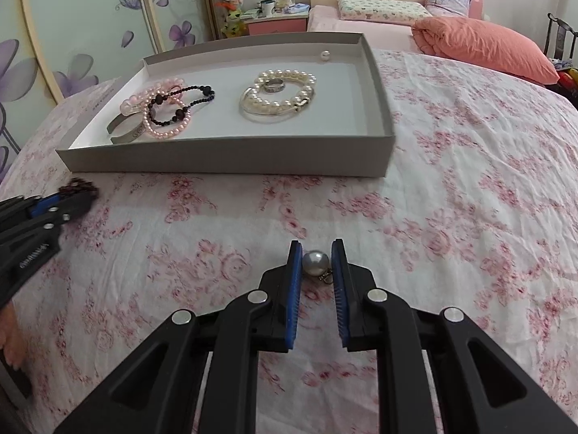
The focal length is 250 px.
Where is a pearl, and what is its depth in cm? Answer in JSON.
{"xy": [314, 262], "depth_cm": 11.9}
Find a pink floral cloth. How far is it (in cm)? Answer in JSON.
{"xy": [501, 212], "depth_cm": 14.0}
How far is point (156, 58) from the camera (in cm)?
28.5
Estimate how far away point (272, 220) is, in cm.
14.4
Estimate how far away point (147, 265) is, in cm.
12.3
